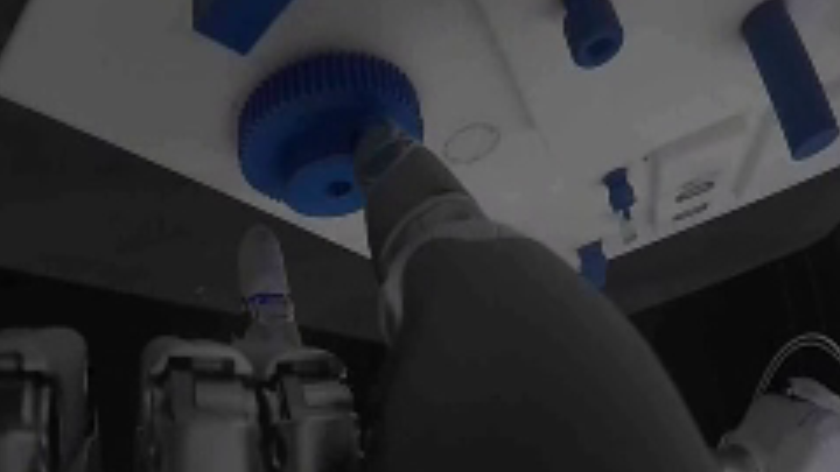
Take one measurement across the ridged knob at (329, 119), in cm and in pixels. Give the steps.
Real size ~ 5.1 cm
Endpoints: (268, 195), (379, 60)
Apparent size = sqrt((379 - 268)**2 + (195 - 60)**2) = 175 px
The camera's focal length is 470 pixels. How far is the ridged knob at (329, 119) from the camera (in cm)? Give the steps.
Distance = focal length * real size / apparent size = 470 * 5.1 / 175 = 13.7 cm
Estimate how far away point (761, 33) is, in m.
0.104
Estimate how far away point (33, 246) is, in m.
0.188
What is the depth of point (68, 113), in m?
0.122
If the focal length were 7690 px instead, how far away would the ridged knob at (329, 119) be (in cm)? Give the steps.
Distance = focal length * real size / apparent size = 7690 * 5.1 / 175 = 224.1 cm
